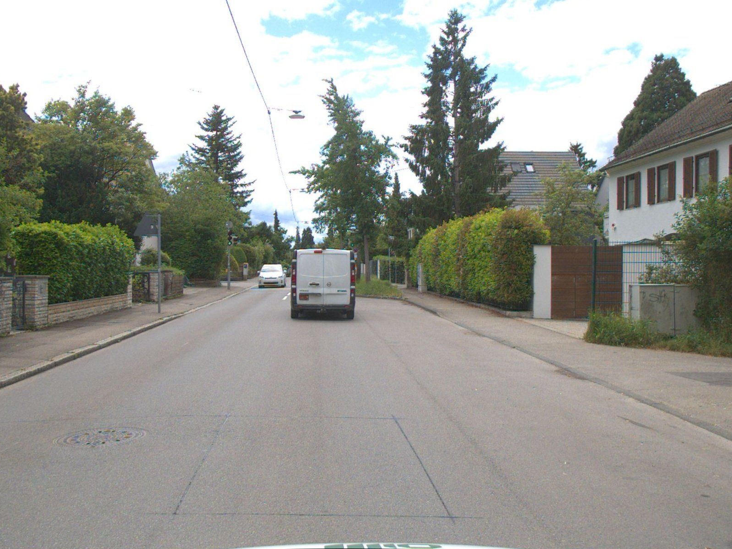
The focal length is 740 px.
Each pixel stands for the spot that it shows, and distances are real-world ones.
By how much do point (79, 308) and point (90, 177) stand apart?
16483mm

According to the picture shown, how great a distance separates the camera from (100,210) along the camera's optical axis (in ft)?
105

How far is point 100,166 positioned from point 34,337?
20208 millimetres

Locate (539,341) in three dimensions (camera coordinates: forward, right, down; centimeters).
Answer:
(1554, 361, 134)

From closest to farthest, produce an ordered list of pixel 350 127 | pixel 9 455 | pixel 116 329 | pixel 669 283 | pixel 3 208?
1. pixel 9 455
2. pixel 3 208
3. pixel 669 283
4. pixel 116 329
5. pixel 350 127

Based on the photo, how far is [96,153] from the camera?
105ft

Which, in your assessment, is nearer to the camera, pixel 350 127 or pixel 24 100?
pixel 24 100

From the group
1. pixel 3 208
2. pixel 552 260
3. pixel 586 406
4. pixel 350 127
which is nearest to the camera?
pixel 586 406

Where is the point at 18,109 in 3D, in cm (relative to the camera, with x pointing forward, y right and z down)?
(2269, -1081, -491)

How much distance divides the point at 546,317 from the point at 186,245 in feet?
96.5

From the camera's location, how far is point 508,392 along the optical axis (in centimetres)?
942

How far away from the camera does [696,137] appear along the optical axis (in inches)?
1044

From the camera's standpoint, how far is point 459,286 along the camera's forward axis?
91.7ft

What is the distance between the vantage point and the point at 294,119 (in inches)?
1001

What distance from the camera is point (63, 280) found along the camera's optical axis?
17.3 metres

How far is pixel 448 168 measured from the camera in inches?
1775

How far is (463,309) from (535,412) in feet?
56.0

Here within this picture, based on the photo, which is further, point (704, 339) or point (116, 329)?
point (116, 329)

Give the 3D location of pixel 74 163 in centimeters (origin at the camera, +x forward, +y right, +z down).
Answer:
(3237, -1293, -470)

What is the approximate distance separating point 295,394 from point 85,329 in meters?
9.48

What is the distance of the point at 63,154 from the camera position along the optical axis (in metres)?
31.8

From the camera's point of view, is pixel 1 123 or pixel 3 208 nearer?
pixel 3 208

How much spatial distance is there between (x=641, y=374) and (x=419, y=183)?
3559cm
